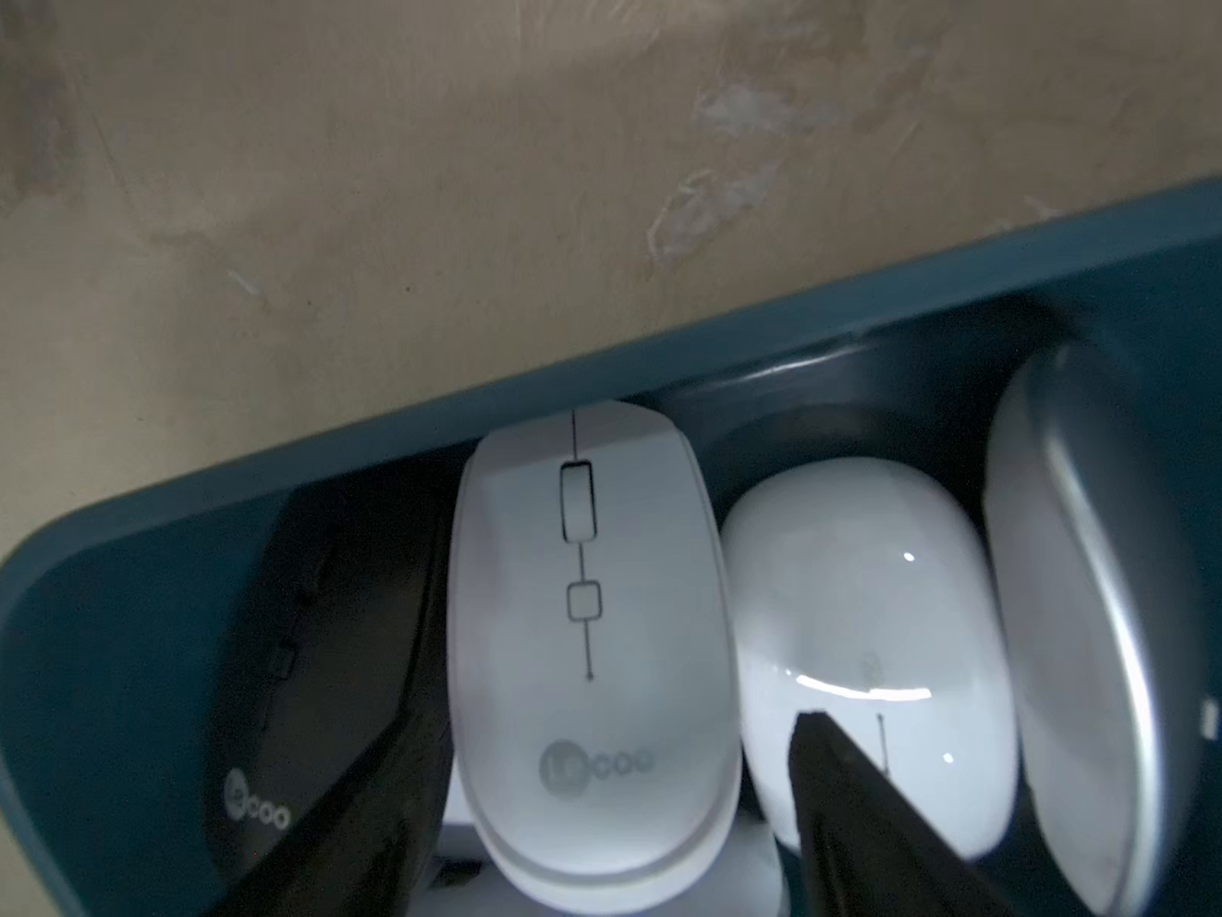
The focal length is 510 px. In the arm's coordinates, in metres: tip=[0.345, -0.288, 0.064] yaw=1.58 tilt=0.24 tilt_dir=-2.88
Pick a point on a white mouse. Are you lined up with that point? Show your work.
White mouse: pixel (593, 676)
Going straight down, the gripper lands at: (618, 735)
Error right in the picture ≈ -0.005 m
Error up in the picture ≈ 0.008 m
Picture right, in the arm's axes = (cos(yaw), sin(yaw)) = (cos(1.58), sin(1.58)) = (-0.009, 1.000)
Picture up, in the arm's axes = (-sin(yaw), cos(yaw)) = (-1.000, -0.009)
Move = error right · picture right + error up · picture up = -0.005 · (-0.009, 1.000) + 0.008 · (-1.000, -0.009) = (-0.008, -0.005) m
New position = tip + move = (0.345, -0.288) + (-0.008, -0.005) = (0.337, -0.293) m
Distance to move = √((-0.008)² + (-0.005)²) = 0.009 m
Lined up (within 0.02 m)? 0.009 < 0.02, so yes
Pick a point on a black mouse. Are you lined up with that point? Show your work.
Black mouse: pixel (338, 625)
Going straight down, the gripper lands at: (618, 735)
Error right in the picture ≈ -0.060 m
Error up in the picture ≈ 0.012 m
Picture right, in the arm's axes = (cos(yaw), sin(yaw)) = (cos(1.58), sin(1.58)) = (-0.009, 1.000)
Picture up, in the arm's axes = (-sin(yaw), cos(yaw)) = (-1.000, -0.009)
Move = error right · picture right + error up · picture up = -0.060 · (-0.009, 1.000) + 0.012 · (-1.000, -0.009) = (-0.011, -0.060) m
New position = tip + move = (0.345, -0.288) + (-0.011, -0.060) = (0.334, -0.348) m
Distance to move = √((-0.011)² + (-0.060)²) = 0.061 m
Lined up (within 0.02 m)? 0.061 ≥ 0.02, so no
